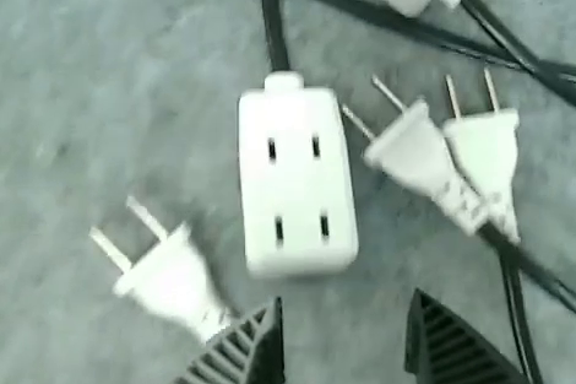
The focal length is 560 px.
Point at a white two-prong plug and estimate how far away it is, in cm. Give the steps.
Position in the image: (169, 282)
Opposite edges: (116, 294), (199, 253)
Size in pixels = sqrt((199 - 116)^2 + (294 - 253)^2) = 93 px
Physical size ≈ 2.3 cm
Distance = focal length * physical size / size in pixels = 560 * 2.3 / 93 = 13.8 cm
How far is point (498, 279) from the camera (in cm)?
16.0
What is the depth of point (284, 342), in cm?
15.0
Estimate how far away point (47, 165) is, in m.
0.15
